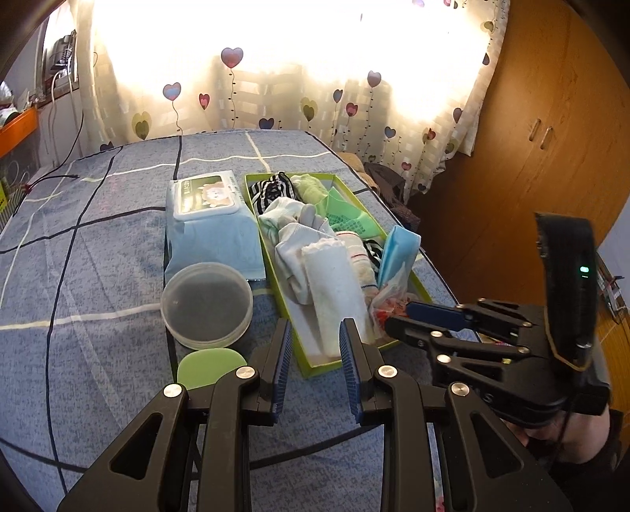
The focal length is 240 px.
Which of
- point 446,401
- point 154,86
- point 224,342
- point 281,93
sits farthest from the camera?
point 281,93

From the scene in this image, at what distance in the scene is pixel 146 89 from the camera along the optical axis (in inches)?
13.83

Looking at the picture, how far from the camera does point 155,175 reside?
0.340 metres

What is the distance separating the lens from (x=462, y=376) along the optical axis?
0.097 metres

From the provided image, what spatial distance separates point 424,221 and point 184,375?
1.126m

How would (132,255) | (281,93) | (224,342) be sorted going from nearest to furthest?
(224,342) → (132,255) → (281,93)

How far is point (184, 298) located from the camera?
15.6 cm

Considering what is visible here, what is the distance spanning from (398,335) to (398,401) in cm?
11.7

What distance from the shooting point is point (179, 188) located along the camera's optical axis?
22.9 cm

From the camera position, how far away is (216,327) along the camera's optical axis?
0.490 feet

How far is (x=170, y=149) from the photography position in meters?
0.413

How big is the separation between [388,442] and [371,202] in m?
0.375

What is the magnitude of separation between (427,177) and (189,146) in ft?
2.860

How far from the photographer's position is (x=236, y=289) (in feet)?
0.565

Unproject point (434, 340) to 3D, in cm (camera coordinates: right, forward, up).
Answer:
(7.7, 13.4, -4.8)

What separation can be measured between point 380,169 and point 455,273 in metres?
0.563

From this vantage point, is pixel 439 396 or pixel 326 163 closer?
pixel 439 396

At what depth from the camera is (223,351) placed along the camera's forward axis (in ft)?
0.452

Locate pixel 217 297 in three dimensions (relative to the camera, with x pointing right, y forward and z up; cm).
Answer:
(-6.9, 16.5, -2.4)

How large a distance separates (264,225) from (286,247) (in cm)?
5.3

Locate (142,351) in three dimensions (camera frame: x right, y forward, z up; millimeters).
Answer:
(-153, 167, -78)

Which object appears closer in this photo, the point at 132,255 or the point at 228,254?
the point at 228,254

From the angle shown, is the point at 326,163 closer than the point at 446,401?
No
